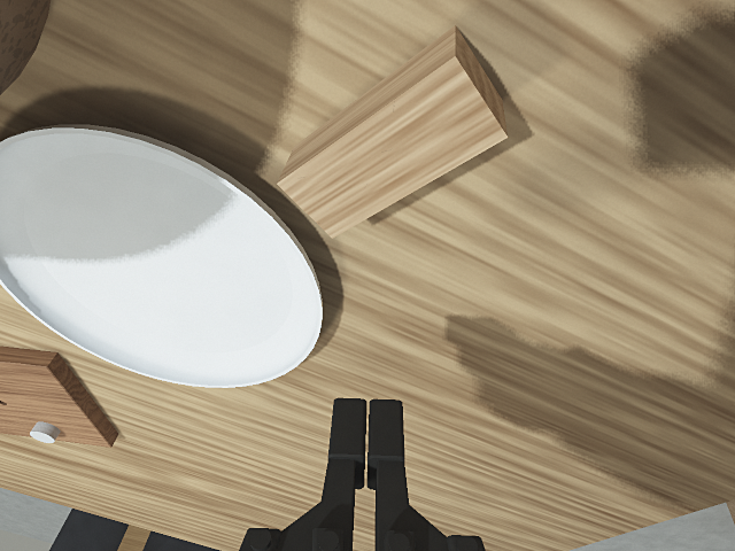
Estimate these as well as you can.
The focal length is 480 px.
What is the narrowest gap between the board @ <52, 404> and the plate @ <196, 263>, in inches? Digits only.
1.8

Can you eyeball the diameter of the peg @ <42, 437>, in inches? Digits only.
0.6

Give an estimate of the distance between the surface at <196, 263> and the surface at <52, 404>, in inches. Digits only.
7.1

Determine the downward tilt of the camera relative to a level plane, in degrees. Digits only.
45

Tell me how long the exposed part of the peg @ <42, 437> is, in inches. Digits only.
0.3

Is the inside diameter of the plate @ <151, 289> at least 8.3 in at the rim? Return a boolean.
false

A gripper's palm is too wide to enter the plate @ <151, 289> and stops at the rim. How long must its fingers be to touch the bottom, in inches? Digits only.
0.4

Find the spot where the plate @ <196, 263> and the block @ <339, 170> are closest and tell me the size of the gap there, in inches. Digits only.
0.7

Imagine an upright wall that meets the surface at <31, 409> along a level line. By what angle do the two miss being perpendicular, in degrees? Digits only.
0

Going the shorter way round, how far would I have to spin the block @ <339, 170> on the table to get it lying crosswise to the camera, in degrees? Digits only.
39

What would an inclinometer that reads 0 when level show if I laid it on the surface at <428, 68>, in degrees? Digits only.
89

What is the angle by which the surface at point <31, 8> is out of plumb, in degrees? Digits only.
5

